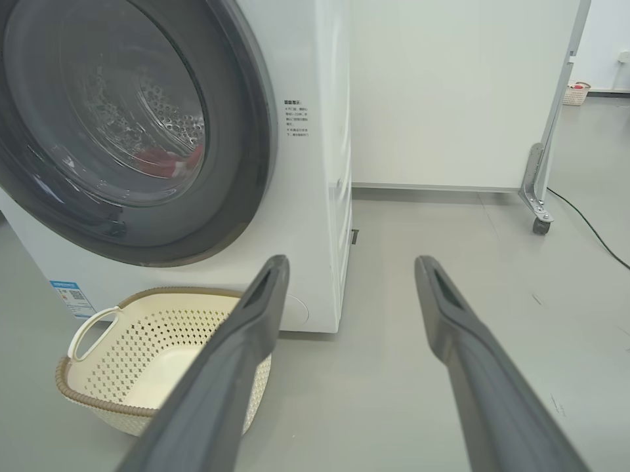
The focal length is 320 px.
depth from camera for the spot at pixel (302, 345) about 62.3 centimetres
Is it the case that the spot at pixel (589, 275) lies farther from the camera than the spot at pixel (304, 280)? yep
How far into the scene is the spot at pixel (115, 150), counting from the camera? about 54.4 centimetres
Guess how far the spot at pixel (19, 256) is from the lens. about 95.3 centimetres
